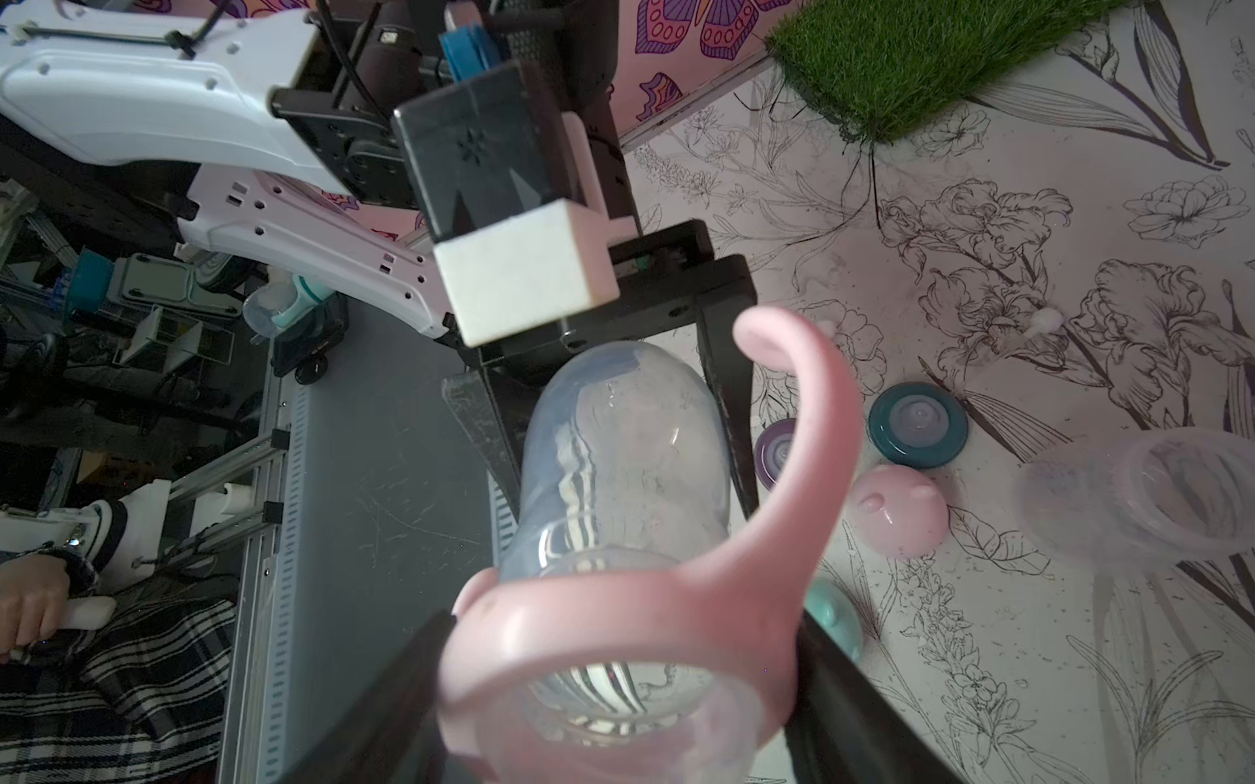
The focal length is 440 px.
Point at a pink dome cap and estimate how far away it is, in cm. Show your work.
Position in the image: (901, 510)
Endpoints: (865, 545), (931, 479)
Size in the image = √((931 − 865)² + (545 − 479)²) = 93 px
Real size ≈ 6.5 cm
Distance = focal length × real size ÷ size in the image = 440 × 6.5 ÷ 93 = 30.8 cm
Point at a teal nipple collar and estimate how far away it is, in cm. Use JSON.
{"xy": [916, 424], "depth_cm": 34.5}
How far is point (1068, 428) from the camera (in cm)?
33.4
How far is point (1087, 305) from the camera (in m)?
0.350
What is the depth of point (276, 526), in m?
0.666
